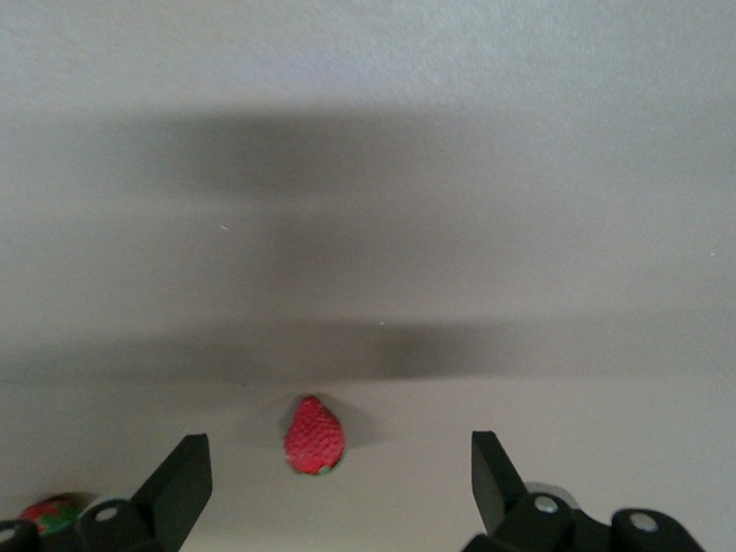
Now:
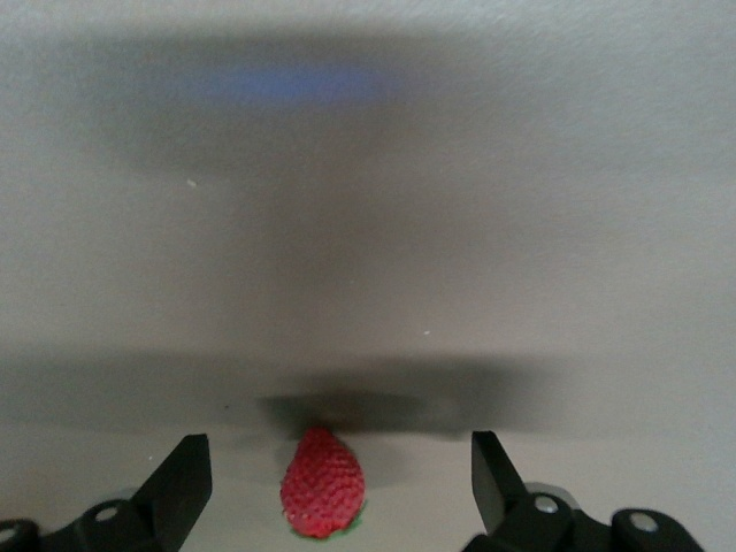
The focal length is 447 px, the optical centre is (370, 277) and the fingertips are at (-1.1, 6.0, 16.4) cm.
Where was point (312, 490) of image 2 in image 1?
[306, 438]
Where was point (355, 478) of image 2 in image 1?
[338, 431]
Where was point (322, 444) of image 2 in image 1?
[313, 408]
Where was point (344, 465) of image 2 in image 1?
[329, 421]
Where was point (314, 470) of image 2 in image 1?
[307, 425]
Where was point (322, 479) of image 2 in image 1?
[313, 430]
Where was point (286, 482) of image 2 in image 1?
[287, 434]
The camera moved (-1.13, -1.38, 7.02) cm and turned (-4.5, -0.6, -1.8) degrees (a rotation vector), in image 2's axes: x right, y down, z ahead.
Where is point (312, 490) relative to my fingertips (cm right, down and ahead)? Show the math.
In image 1: (306, 438)
Lens distortion: small
Corrected for the turn = (306, 438) rotated by (4.5, 0.6, 1.8) degrees = (308, 397)
Shift in y = 397 − 490 = -93 px
Pixels from centre = 397 − 277 = 120 px
Depth = (focal length × move down − pixels from centre × move ahead) ÷ shift = (447 × (-1.38) − 120 × 7.02) ÷ (-93) = (-616.86 − 842.4) ÷ (-93) = -1459.26 ÷ (-93) = 15.7 cm
Right of the camera = (x − centre x) × depth ÷ focal length = (312 − 370) × 15.7 ÷ 447 = -2.0 cm
Down from the camera = (y − centre y) × depth ÷ focal length = (490 − 277) × 15.7 ÷ 447 = 7.5 cm
From the fingertips = (right, down, depth) − fingertips = (-2.0, 7.5, 15.7) − (-1.1, 6.0, 16.4) = (-0.9, 1.5, -0.7) cm
Would the fingertips close on that exact spot? maybe
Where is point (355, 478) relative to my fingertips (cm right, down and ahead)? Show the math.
In image 1: (338, 431)
Lens distortion: small
Corrected for the turn = (338, 431) rotated by (4.5, 0.6, 1.8) degrees = (339, 392)
Shift in y = 392 − 478 = -86 px
Pixels from centre = 392 − 277 = 115 px
Depth = (focal length × move down − pixels from centre × move ahead) ÷ shift = (447 × (-1.38) − 115 × 7.02) ÷ (-86) = (-616.86 − 807.3) ÷ (-86) = -1424.16 ÷ (-86) = 16.6 cm
Right of the camera = (x − centre x) × depth ÷ focal length = (355 − 370) × 16.6 ÷ 447 = -0.6 cm
Down from the camera = (y − centre y) × depth ÷ focal length = (478 − 277) × 16.6 ÷ 447 = 7.5 cm
From the fingertips = (right, down, depth) − fingertips = (-0.6, 7.5, 16.6) − (-1.1, 6.0, 16.4) = (0.5, 1.5, 0.2) cm
Would the fingertips close on that exact spot? maybe
